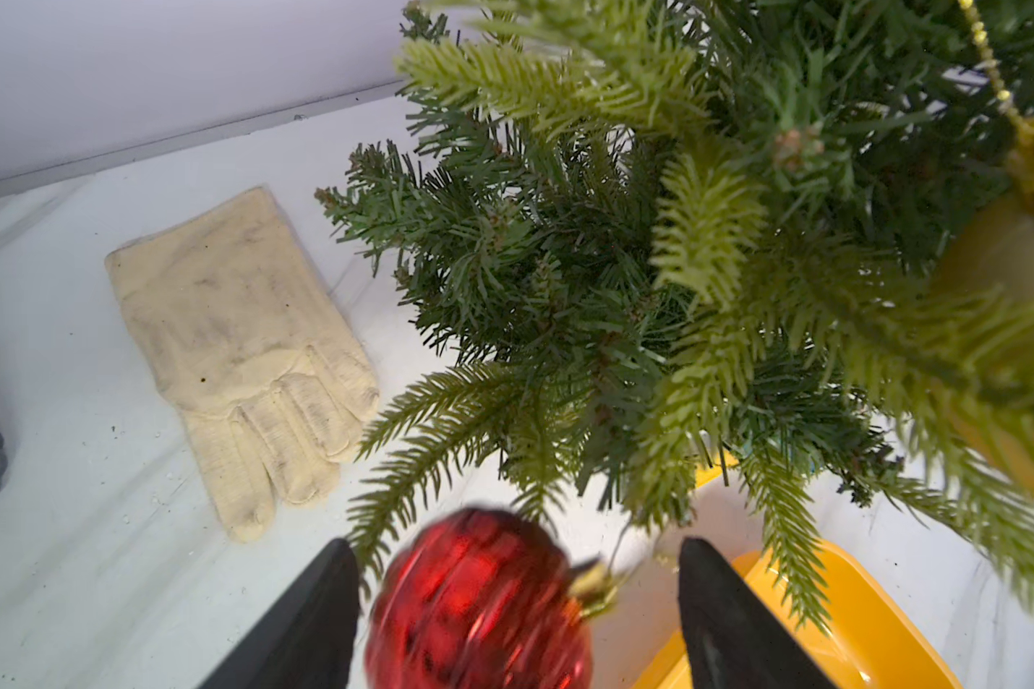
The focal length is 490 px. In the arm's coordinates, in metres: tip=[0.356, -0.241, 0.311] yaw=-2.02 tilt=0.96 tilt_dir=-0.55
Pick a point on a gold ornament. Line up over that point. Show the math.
Gold ornament: at (1026, 252)
Where the gripper would land: (470, 564)
Gap right in the picture ≈ 0.068 m
Gap up in the picture ≈ 0.038 m
Picture right, in the arm's axes = (cos(yaw), sin(yaw)) = (cos(-2.02), sin(-2.02)) = (-0.434, -0.901)
Picture up, in the arm's axes = (-sin(yaw), cos(yaw)) = (0.901, -0.434)
Move = gap right × picture right + gap up × picture up = 0.068 × (-0.434, -0.901) + 0.038 × (0.901, -0.434) = (0.005, -0.078) m
Goal = tip + move = (0.356, -0.241) + (0.005, -0.078) = (0.361, -0.319) m
Length of the move = √(0.005² + (-0.078)²) = 0.078 m
Lined up before the move (within 0.02 m)? 0.078 ≥ 0.02, so no
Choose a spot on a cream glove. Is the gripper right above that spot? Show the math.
Cream glove: at (236, 324)
Where the gripper would land: (470, 564)
Gap right in the picture ≈ -0.194 m
Gap up in the picture ≈ 0.158 m
Picture right, in the arm's axes = (cos(yaw), sin(yaw)) = (cos(-2.02), sin(-2.02)) = (-0.434, -0.901)
Picture up, in the arm's axes = (-sin(yaw), cos(yaw)) = (0.901, -0.434)
Move = gap right × picture right + gap up × picture up = -0.194 × (-0.434, -0.901) + 0.158 × (0.901, -0.434) = (0.227, 0.106) m
Goal = tip + move = (0.356, -0.241) + (0.227, 0.106) = (0.583, -0.135) m
Length of the move = √(0.227² + 0.106²) = 0.251 m
Lined up (within 0.02 m)? 0.251 ≥ 0.02, so no
